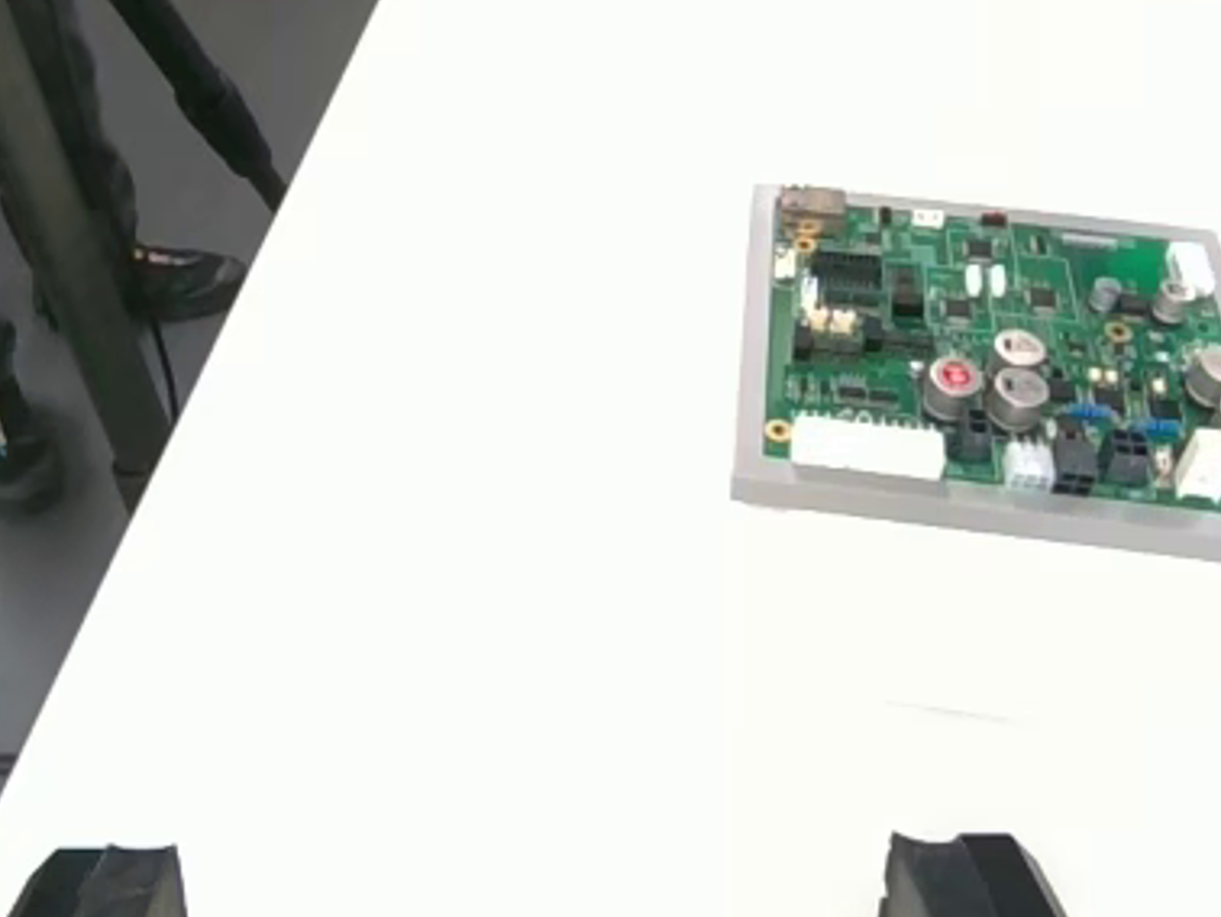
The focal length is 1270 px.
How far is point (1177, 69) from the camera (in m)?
0.887
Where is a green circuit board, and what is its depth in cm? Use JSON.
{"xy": [851, 308], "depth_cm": 50.5}
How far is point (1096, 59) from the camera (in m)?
0.893
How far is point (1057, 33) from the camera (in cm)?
91.7
